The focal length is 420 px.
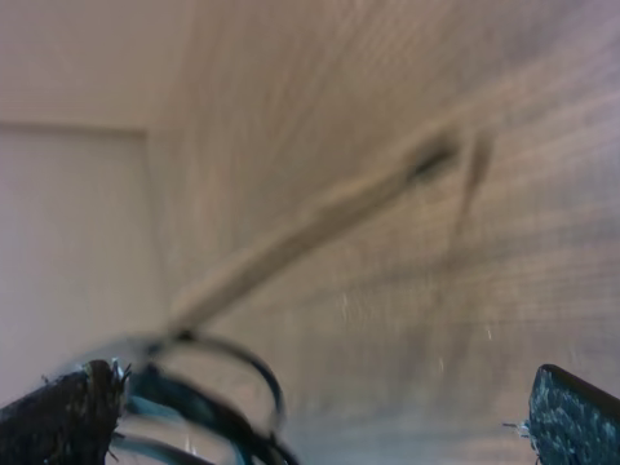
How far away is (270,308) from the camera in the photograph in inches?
17.69

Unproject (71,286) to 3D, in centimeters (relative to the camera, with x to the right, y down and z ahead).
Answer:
(-48.4, 10.9, 87.4)

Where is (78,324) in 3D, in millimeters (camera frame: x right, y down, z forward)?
(-464, 186, 861)

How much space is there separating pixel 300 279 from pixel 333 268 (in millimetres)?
60

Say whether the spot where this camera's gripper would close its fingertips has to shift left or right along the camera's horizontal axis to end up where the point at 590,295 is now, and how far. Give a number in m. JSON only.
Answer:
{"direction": "right", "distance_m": 0.109}

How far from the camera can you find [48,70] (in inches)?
27.62

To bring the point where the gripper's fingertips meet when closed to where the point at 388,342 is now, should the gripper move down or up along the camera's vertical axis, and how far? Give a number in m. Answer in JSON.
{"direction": "down", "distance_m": 0.040}

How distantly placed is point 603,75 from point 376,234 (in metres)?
0.16

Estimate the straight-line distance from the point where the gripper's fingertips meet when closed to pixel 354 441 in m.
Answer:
0.27

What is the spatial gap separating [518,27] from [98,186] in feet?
3.13

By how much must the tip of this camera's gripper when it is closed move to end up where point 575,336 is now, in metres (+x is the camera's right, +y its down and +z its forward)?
(0.108, 0.010, 0.076)

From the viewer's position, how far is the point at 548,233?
6.94 inches

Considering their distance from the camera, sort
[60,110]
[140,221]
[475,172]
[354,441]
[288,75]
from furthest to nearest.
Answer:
[140,221] → [60,110] → [288,75] → [354,441] → [475,172]

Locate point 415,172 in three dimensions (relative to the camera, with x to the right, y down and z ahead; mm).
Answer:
(62, -35, 243)

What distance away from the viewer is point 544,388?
8.8cm

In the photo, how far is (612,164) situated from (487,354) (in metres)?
0.11

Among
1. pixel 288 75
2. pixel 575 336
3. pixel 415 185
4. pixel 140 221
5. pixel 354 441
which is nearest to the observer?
pixel 575 336

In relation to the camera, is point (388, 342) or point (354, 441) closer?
point (388, 342)

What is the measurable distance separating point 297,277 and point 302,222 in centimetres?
5.4

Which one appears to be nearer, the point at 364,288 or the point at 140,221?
the point at 364,288

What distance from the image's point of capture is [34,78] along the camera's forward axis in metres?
0.71

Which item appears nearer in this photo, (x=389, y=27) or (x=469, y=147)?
(x=469, y=147)

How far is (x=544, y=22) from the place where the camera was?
168 mm

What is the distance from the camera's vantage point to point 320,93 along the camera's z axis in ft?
1.05

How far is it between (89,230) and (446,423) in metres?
0.88

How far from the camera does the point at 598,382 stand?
16.4 cm

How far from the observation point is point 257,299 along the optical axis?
476 mm
